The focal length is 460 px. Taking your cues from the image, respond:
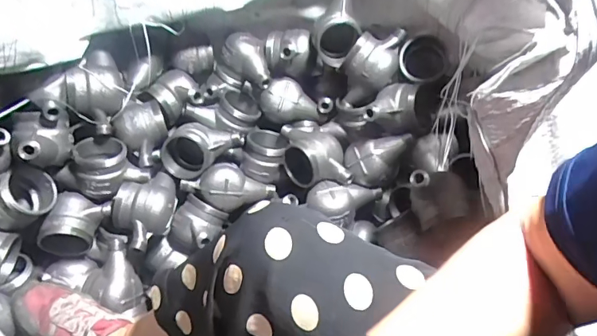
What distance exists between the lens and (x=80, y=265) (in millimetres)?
745

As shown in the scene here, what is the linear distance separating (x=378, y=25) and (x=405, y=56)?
126 millimetres

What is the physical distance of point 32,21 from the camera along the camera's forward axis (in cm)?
64.3

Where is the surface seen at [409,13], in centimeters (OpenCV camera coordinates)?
(19.6, -27.4, 81.0)

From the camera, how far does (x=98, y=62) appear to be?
0.714m

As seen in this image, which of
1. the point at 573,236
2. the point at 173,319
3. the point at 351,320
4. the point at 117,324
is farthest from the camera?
the point at 117,324

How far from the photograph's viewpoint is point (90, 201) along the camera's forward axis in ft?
2.379

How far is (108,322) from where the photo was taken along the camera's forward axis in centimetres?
61.6

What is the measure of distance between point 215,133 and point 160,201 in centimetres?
14.4

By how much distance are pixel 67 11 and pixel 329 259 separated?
54.9 cm

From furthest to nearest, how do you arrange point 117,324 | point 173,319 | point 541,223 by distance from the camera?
point 117,324 > point 173,319 > point 541,223

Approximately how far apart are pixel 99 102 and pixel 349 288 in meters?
0.527

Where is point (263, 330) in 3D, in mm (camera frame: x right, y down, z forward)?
(-29, 134, 378)

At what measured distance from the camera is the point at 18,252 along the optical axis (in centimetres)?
70.6

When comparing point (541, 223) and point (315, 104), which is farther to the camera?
point (315, 104)

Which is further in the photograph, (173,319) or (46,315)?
(46,315)

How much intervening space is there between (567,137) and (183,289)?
19.17 inches

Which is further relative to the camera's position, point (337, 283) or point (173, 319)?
point (173, 319)

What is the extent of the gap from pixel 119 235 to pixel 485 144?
570mm

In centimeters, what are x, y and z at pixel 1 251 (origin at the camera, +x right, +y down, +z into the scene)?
(-42.8, 12.0, 65.9)

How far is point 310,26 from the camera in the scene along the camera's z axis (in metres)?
0.837

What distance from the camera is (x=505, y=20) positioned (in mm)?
610

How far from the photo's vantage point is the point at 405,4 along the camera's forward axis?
0.772 meters
